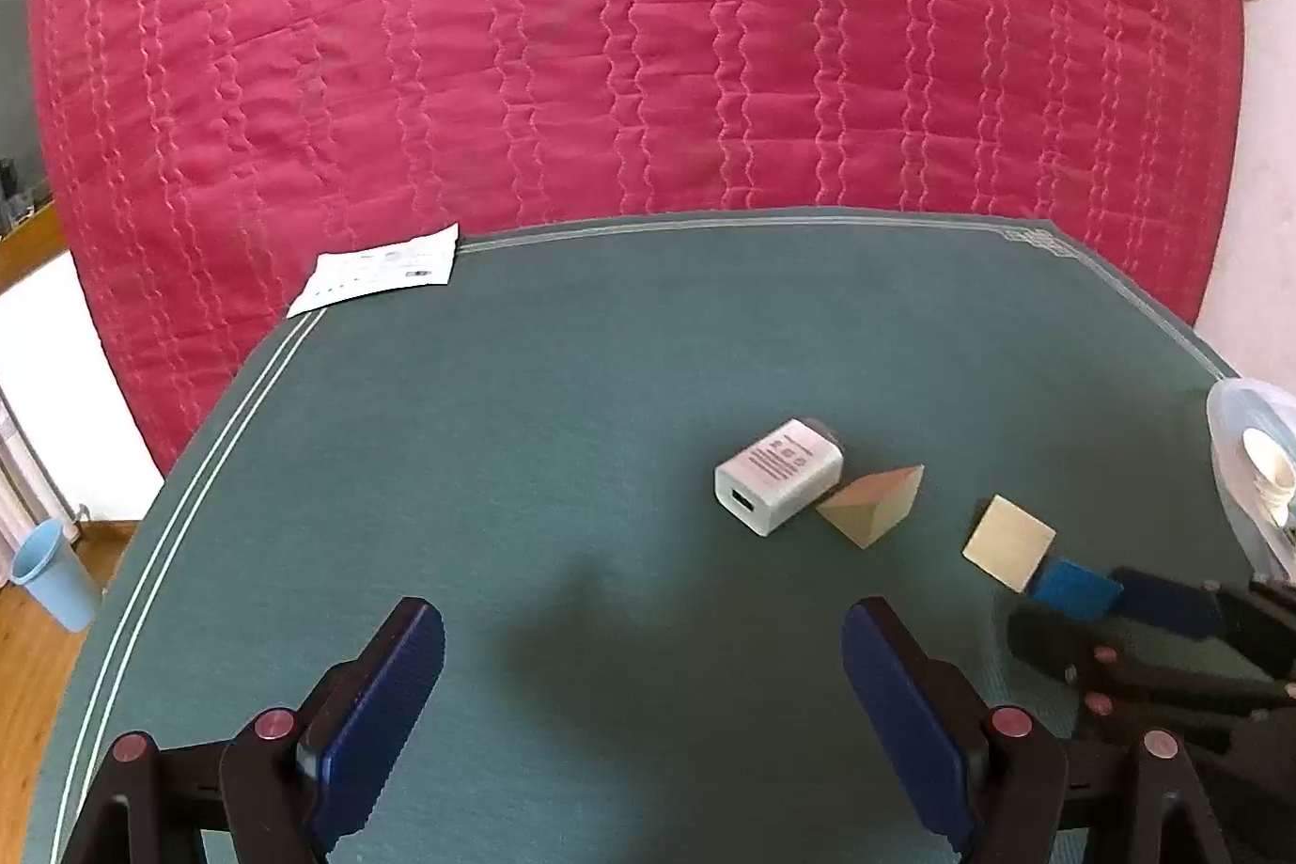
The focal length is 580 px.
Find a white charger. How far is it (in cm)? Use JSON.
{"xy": [775, 479], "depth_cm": 21.0}
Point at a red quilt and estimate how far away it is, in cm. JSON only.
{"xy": [644, 19], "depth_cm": 41.7}
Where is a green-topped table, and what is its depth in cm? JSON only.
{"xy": [550, 442], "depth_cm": 26.7}
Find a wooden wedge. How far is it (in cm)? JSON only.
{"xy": [874, 508], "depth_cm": 19.5}
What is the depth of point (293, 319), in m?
0.401
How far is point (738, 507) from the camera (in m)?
0.218
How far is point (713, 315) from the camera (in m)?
0.351
